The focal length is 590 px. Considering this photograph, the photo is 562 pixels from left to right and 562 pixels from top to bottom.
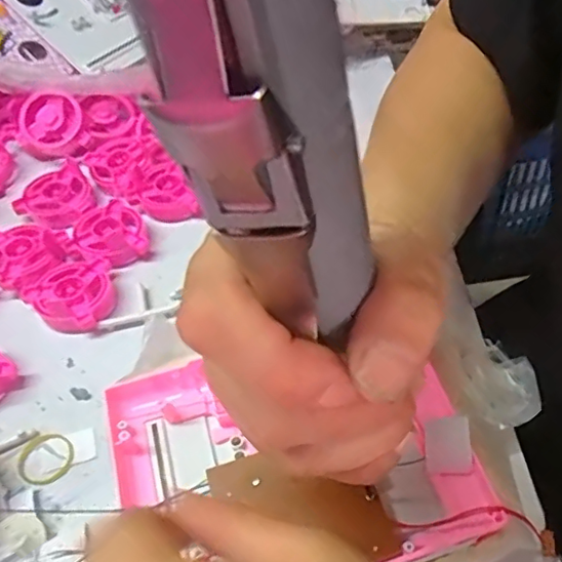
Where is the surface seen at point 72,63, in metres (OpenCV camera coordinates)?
(-0.166, -0.173, 0.544)

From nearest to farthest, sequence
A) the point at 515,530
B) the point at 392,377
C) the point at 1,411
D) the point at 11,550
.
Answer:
1. the point at 392,377
2. the point at 515,530
3. the point at 11,550
4. the point at 1,411

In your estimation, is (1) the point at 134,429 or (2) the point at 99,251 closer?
(1) the point at 134,429

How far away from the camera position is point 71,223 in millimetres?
451

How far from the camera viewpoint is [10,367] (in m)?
0.368

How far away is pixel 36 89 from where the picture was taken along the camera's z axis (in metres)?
0.502

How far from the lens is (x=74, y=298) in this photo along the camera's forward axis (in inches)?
15.63

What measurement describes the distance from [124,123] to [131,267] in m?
0.150

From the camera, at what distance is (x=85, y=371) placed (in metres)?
0.375

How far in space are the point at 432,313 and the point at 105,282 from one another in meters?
0.303

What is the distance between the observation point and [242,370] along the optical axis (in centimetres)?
13.9

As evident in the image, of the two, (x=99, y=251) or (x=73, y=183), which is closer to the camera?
(x=99, y=251)

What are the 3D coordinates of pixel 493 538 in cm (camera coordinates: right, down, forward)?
(9.2, 11.2, 23.3)

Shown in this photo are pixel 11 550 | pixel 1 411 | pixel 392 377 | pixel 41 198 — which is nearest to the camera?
pixel 392 377

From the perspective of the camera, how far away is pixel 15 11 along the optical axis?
21.75 inches

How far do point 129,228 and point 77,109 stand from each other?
12.5cm

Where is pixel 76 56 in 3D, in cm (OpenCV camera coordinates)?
(-16.3, -17.8, 54.5)

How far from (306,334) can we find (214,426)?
6.82 inches

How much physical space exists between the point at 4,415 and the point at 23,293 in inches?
3.34

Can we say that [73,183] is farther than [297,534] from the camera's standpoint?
Yes

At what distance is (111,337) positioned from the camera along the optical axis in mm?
389

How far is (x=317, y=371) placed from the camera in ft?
0.458

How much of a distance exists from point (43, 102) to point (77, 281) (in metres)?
0.174
